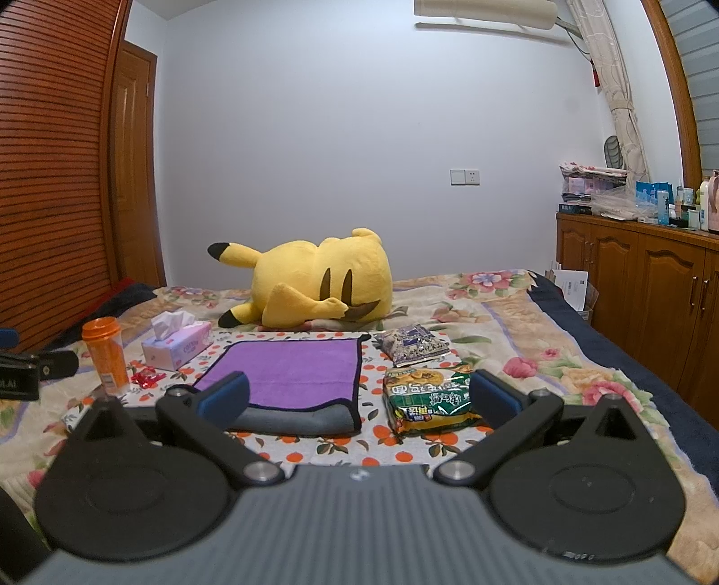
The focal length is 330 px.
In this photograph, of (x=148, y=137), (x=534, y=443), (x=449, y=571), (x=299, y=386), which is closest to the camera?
(x=449, y=571)

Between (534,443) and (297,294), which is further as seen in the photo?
(297,294)

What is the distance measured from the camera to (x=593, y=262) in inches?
55.17

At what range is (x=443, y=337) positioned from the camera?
2.441 ft

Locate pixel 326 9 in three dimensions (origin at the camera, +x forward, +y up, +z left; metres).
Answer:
(1.537, 1.828, 0.226)

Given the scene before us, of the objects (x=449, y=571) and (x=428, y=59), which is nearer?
(x=449, y=571)

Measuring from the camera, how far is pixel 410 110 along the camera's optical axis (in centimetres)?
171.0

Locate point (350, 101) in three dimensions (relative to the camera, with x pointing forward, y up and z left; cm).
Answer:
(171.6, 113.3, 6.7)

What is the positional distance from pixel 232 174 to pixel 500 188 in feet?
5.37

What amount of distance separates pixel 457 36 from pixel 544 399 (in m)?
2.25

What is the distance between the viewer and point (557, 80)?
1.53 m

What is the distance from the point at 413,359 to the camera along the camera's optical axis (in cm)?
61.3

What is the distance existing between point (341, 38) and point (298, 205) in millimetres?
1120

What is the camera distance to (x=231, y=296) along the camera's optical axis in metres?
1.19

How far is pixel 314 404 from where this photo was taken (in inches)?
19.23

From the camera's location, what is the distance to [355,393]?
0.52m

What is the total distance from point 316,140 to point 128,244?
1325mm

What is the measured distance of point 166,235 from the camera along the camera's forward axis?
6.609 feet

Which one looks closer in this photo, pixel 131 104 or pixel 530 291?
pixel 530 291

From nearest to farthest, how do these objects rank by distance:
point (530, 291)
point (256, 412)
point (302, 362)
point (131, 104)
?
1. point (256, 412)
2. point (302, 362)
3. point (530, 291)
4. point (131, 104)

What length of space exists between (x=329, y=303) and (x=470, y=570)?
2.593 feet

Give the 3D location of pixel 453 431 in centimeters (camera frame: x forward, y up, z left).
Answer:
(40.6, -18.2, -12.3)

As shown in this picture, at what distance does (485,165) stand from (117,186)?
2213 millimetres
